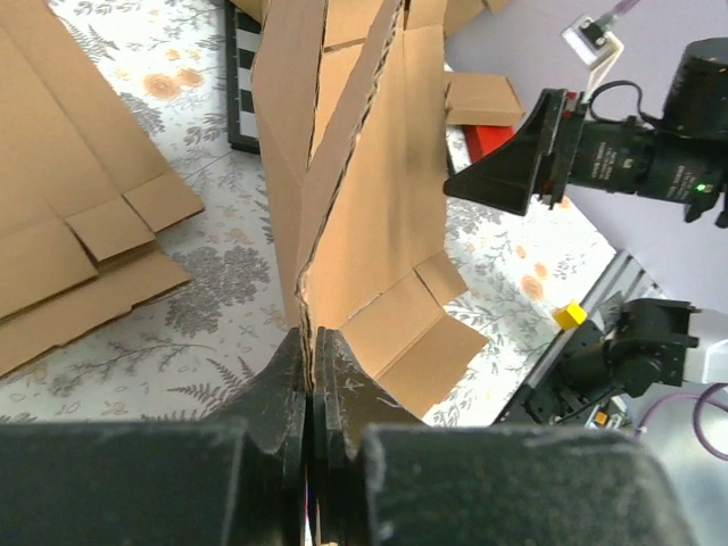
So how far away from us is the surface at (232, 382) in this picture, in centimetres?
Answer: 42.0
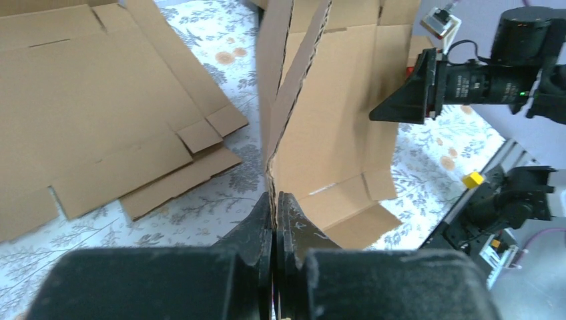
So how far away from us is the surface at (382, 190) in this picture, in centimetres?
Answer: 53.0
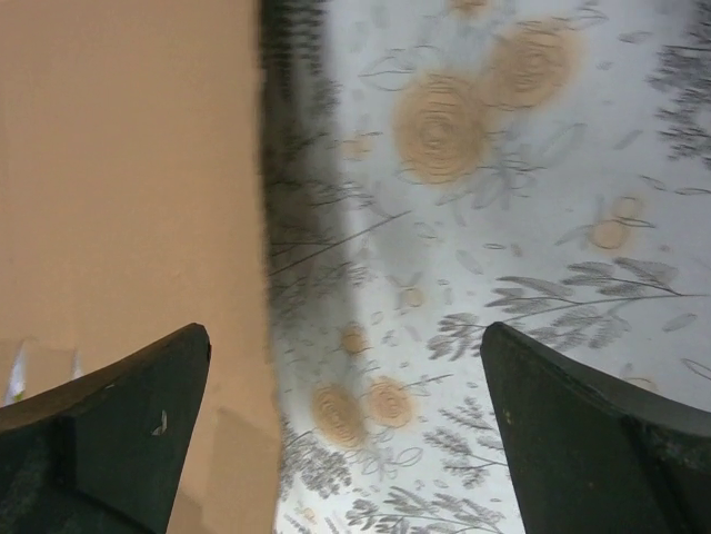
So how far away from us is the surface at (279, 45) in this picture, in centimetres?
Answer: 24.0
